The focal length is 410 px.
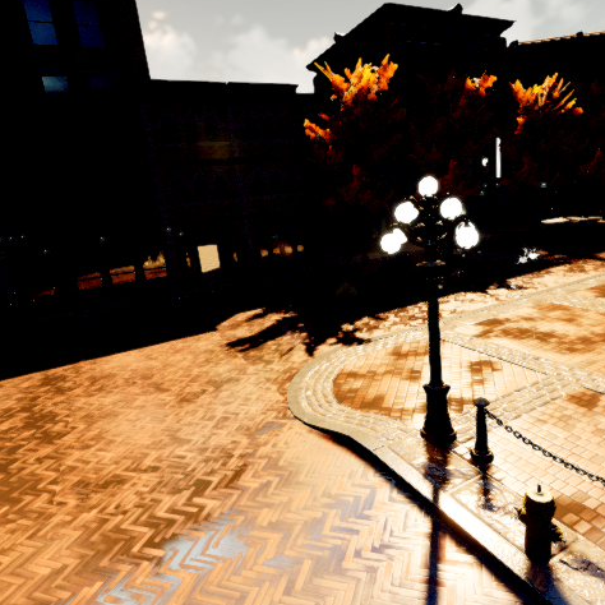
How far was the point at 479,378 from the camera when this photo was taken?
761 centimetres

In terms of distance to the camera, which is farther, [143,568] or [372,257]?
[372,257]

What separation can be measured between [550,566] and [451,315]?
29.1 feet

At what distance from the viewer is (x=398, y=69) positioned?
26.7 meters

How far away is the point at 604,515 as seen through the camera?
4.19m

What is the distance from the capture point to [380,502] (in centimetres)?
502

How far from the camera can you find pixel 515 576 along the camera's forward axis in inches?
145

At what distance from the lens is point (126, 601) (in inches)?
165

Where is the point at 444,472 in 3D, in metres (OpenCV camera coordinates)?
(1.86, 2.21, 5.17)

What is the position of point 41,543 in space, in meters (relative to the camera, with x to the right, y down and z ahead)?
(-3.20, 2.98, 5.19)

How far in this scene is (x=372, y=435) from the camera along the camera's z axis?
6.21 metres

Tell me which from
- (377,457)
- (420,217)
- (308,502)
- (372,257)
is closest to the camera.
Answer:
(308,502)

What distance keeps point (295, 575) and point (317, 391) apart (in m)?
4.14

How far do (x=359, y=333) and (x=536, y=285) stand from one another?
7.57 meters

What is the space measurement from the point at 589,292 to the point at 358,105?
1332 centimetres

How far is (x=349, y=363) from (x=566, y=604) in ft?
20.6

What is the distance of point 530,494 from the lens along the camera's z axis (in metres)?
3.68

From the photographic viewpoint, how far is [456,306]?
1289 cm

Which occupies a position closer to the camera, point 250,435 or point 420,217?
point 250,435

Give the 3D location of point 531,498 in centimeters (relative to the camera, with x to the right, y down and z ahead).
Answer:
(213, 181, 364)

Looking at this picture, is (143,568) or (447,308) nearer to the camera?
(143,568)

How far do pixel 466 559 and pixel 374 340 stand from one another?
6666 millimetres

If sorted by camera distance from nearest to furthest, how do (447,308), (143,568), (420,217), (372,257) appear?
1. (143,568)
2. (447,308)
3. (372,257)
4. (420,217)
